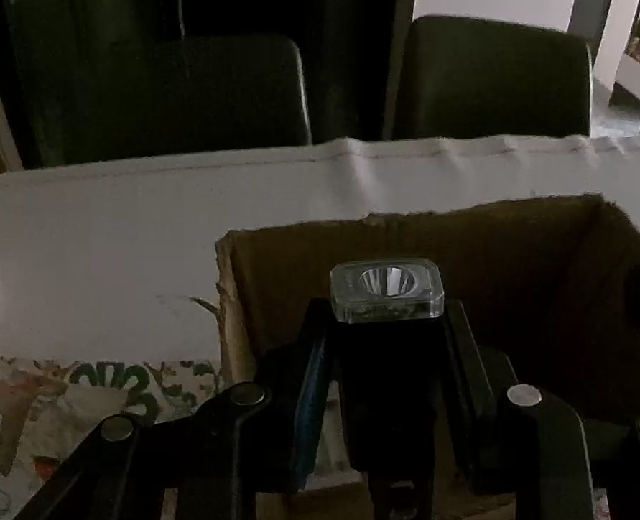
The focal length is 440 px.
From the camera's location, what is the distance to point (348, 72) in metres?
1.475

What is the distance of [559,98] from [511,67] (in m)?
0.112

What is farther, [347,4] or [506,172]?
[347,4]

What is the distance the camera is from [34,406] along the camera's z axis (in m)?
0.234

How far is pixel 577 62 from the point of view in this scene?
64.8 cm

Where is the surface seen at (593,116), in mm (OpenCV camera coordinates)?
(1581, -807, 2112)

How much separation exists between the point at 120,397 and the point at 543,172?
0.522 m

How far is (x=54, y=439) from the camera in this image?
0.227m

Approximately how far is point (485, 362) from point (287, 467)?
48 millimetres

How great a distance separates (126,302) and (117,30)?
122.6 cm

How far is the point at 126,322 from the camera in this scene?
13.99 inches

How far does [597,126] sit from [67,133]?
2.497 metres

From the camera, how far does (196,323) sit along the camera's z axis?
1.171 ft

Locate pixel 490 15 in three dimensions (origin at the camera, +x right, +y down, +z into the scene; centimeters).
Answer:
(53.2, -77.6, 117.5)

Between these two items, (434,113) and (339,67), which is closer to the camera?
(434,113)

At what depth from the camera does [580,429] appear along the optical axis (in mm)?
63

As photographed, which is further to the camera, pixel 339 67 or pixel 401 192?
pixel 339 67

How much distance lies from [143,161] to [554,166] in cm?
53.2

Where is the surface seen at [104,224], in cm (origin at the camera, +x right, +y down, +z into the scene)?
(-23.5, -3.1, 43.9)

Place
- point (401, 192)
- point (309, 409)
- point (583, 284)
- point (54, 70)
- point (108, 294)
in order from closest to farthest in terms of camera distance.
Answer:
point (309, 409), point (583, 284), point (108, 294), point (401, 192), point (54, 70)

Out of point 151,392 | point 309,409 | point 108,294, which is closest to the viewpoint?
point 309,409

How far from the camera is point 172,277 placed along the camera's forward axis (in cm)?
39.1

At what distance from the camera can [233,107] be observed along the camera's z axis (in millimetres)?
552
